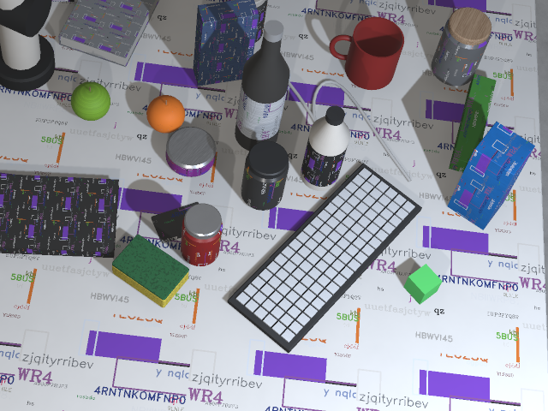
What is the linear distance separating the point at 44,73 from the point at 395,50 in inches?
24.74

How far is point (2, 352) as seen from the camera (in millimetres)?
1801

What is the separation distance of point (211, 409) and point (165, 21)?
29.57 inches

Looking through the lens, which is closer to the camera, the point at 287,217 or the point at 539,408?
the point at 539,408

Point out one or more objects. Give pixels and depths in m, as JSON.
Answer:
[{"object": "mug", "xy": [373, 43], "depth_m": 2.142}]

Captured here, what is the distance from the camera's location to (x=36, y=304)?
184.6 cm

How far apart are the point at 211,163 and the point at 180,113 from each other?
10.2 cm

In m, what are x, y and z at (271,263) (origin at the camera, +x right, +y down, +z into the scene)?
(-0.005, 0.095, 1.906)

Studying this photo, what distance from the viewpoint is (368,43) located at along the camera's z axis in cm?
214.3

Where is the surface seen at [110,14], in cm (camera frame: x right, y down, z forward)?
(-29.7, -34.5, 210.8)

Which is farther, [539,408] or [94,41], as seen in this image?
[94,41]

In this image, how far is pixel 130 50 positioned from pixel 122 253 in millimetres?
417

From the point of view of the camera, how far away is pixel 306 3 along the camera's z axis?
2203 mm

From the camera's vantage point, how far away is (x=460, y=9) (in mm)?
2055

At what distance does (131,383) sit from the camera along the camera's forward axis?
179.9 centimetres

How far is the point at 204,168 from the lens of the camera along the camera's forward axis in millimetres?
1974

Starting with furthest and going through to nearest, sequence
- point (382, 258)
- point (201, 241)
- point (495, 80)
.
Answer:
point (495, 80) → point (382, 258) → point (201, 241)

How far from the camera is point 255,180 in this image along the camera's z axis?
188.9cm
